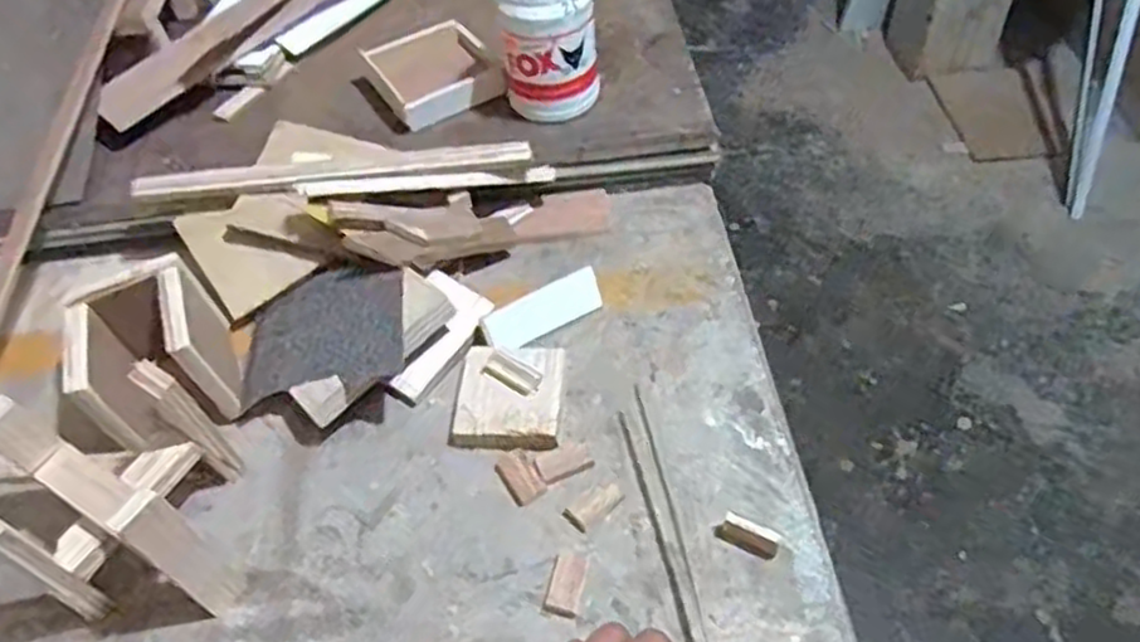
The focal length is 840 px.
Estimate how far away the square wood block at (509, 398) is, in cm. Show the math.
Opposite edges: (456, 398), (562, 398)
Real size ≈ 7.5 cm
Size in the image = 562 − 456 = 106 px
Depth = focal length × real size ÷ size in the image = 840 × 7.5 ÷ 106 = 59.4 cm
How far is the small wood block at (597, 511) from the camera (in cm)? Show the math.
Opposite edges: (571, 524), (618, 485)
Real size ≈ 4.0 cm
Size in the image = √((618 − 571)² + (524 − 485)²) = 61 px
Depth = focal length × real size ÷ size in the image = 840 × 4.0 ÷ 61 = 55.1 cm
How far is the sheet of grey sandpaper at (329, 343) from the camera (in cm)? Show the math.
Opposite edges: (249, 347), (403, 347)
Real size ≈ 11.4 cm
Size in the image = 403 − 249 = 154 px
Depth = focal length × real size ÷ size in the image = 840 × 11.4 ÷ 154 = 62.2 cm
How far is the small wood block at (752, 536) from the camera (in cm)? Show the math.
Opposite edges: (718, 525), (778, 552)
Real size ≈ 4.1 cm
Size in the image = √((778 − 718)² + (552 − 525)²) = 66 px
Depth = focal length × real size ÷ size in the image = 840 × 4.1 ÷ 66 = 52.2 cm
